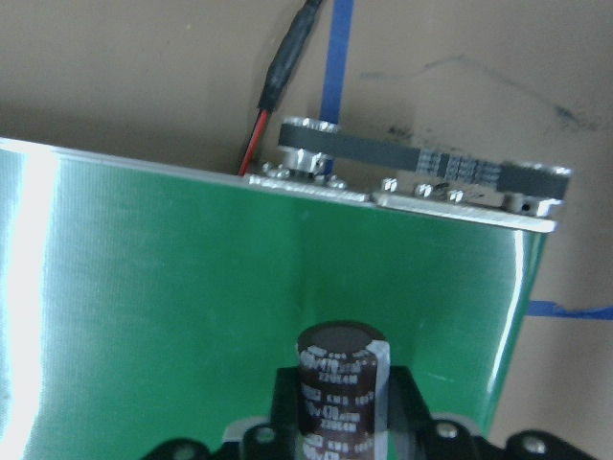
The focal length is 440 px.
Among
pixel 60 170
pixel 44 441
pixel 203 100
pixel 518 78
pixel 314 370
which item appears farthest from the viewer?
pixel 518 78

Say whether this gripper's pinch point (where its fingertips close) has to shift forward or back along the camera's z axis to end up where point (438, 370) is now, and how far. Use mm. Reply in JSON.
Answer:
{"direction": "forward", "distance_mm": 34}

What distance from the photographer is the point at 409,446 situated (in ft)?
0.36

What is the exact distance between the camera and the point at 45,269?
16.2 cm

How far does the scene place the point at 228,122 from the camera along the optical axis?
22.3 centimetres

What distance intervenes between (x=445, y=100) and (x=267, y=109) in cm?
9.6

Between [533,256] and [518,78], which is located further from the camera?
[518,78]

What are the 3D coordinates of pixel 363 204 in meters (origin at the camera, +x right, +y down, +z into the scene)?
(0.020, -0.009, 0.171)

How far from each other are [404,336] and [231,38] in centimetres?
16.1

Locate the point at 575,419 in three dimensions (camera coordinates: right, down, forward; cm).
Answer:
(17.7, 13.0, 29.7)

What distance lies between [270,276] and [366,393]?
0.06m

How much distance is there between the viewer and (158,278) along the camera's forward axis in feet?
0.55

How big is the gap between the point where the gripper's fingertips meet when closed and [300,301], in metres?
0.04

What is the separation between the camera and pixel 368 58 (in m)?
0.23

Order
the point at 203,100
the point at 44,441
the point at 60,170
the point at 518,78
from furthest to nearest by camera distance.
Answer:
the point at 518,78 → the point at 203,100 → the point at 44,441 → the point at 60,170

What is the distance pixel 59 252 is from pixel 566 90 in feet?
0.86

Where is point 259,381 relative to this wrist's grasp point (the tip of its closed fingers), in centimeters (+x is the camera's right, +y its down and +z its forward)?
(-3.3, 0.4, 2.3)

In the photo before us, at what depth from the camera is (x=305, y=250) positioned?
0.567 ft

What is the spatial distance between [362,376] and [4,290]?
133mm

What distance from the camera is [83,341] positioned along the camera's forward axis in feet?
0.56

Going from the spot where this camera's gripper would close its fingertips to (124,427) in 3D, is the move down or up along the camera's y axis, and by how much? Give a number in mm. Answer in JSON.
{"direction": "down", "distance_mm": 21}

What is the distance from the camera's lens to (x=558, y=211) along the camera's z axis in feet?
0.85

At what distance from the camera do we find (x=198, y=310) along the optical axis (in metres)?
0.17

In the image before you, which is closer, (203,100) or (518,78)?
(203,100)

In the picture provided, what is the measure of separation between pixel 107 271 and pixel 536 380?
265 mm

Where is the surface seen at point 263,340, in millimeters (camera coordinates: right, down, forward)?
(-20, 46, 179)

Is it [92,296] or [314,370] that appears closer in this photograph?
[314,370]
